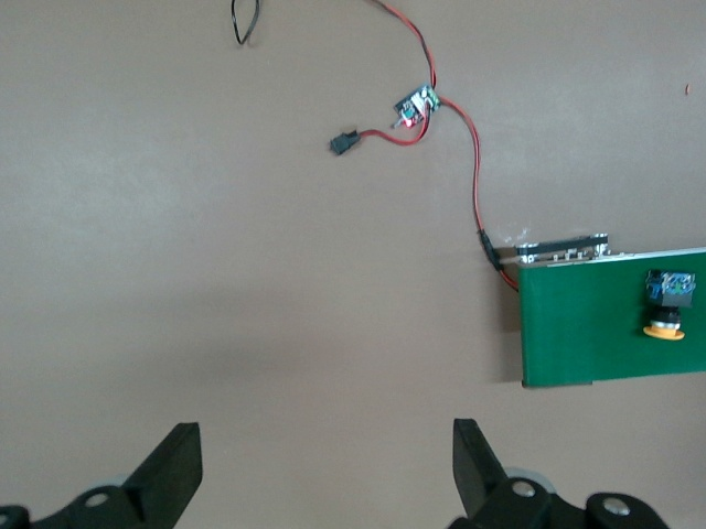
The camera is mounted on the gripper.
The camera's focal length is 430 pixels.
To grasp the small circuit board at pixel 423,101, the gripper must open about 3.6cm.
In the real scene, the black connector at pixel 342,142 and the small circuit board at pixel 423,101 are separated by 11.3cm, point to point.
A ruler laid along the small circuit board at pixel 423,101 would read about 6.4cm.
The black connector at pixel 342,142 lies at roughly 54.1cm from the camera.
